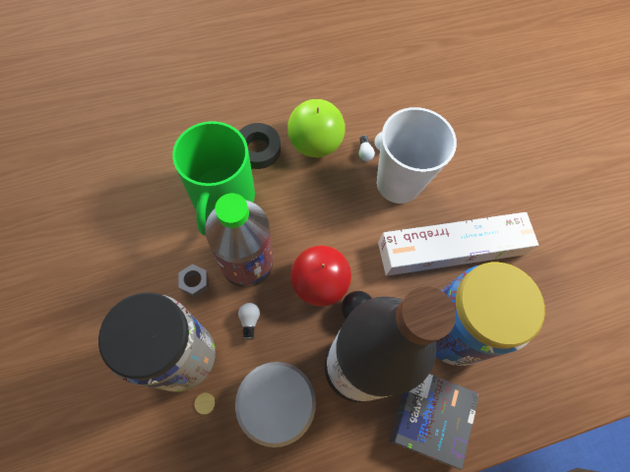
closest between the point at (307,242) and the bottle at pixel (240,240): bottle at pixel (240,240)
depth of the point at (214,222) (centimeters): 45.0
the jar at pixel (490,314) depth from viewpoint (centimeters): 42.4
